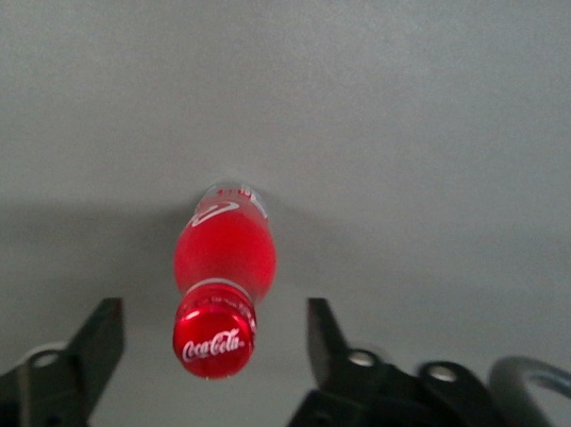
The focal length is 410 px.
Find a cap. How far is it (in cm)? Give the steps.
Position in the image: (215, 323)
Endpoints: (208, 378), (221, 283)
Apparent size = √((221 − 208)² + (378 − 283)²) = 96 px
Real size ≈ 3.1 cm
Depth = focal length × real size ÷ apparent size = 410 × 3.1 ÷ 96 = 13.2 cm
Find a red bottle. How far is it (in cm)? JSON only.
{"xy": [224, 256], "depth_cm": 17.3}
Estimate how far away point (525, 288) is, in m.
0.313
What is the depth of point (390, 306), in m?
0.316
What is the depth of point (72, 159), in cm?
30.4
